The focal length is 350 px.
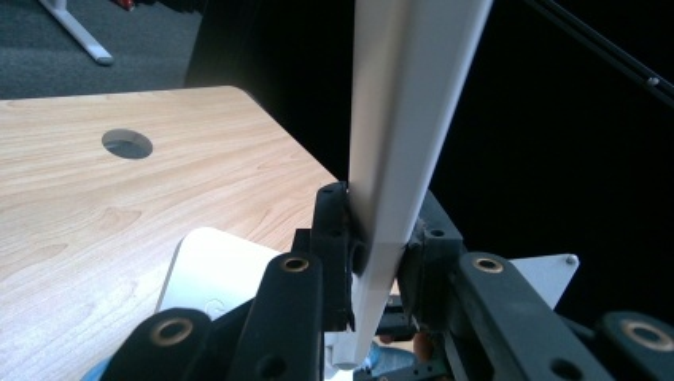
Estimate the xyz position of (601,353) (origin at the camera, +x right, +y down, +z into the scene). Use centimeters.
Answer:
(4.3, 2.7, 5.6)

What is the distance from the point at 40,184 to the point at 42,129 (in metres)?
0.075

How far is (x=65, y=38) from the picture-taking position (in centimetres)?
138.4

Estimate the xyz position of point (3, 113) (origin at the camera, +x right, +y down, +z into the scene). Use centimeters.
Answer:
(-32.2, -7.5, 33.2)

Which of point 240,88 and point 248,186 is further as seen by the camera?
point 240,88

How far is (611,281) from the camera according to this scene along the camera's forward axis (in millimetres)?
862

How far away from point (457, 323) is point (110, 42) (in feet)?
6.266

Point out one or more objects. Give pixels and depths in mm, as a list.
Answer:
- white bar (406, 143): 61 mm

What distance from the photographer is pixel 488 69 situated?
893mm

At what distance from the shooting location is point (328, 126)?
3.569ft

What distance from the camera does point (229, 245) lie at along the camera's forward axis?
0.648 ft

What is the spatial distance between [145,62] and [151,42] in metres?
0.220

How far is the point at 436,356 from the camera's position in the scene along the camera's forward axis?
255 mm

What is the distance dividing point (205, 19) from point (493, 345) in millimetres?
1403

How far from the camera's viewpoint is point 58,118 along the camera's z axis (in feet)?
1.181

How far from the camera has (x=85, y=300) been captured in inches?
10.25

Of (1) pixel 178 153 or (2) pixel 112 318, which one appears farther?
(1) pixel 178 153
